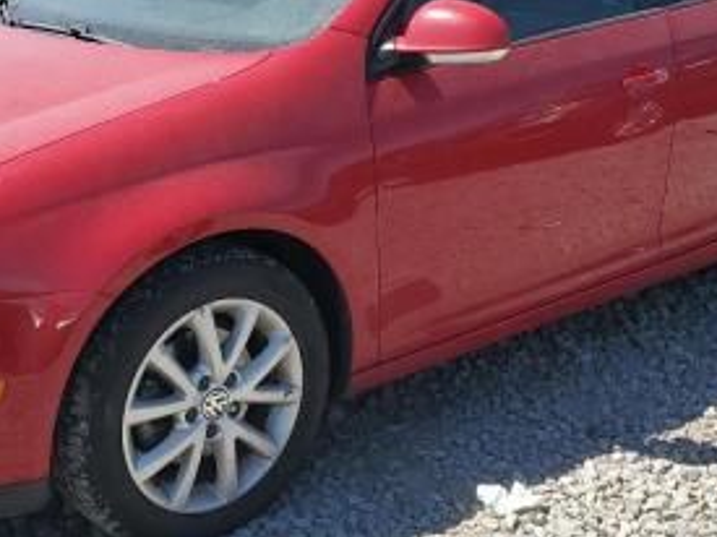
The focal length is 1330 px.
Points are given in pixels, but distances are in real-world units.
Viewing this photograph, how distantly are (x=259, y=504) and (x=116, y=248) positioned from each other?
2.59 feet

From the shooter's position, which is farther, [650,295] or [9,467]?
[650,295]

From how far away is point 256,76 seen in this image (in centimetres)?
312

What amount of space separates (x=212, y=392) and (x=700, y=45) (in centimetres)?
194

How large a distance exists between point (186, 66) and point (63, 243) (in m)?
0.63

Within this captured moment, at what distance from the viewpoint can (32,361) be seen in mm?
2764

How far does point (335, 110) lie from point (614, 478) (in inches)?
47.5

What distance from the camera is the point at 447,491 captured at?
136 inches

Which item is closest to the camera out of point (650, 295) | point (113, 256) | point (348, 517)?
point (113, 256)

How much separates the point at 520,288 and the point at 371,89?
0.80 metres

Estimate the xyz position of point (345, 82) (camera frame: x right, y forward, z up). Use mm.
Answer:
(-32, 3205, 451)

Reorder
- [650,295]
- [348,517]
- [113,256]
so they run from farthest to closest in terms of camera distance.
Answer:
[650,295]
[348,517]
[113,256]

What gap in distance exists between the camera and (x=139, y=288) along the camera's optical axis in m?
2.90

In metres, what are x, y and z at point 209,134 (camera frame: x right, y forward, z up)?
(-0.34, 2.99, 0.30)

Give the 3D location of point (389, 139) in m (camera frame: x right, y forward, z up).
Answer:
(0.08, 3.26, 0.32)

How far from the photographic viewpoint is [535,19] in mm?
3649

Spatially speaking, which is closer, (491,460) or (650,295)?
(491,460)

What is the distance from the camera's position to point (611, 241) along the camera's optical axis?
394 cm

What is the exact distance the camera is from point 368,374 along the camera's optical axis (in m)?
3.42

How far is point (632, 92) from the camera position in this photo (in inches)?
151

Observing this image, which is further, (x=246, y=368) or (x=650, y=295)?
(x=650, y=295)

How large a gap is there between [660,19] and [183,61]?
1.54 metres

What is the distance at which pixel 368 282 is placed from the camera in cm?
329
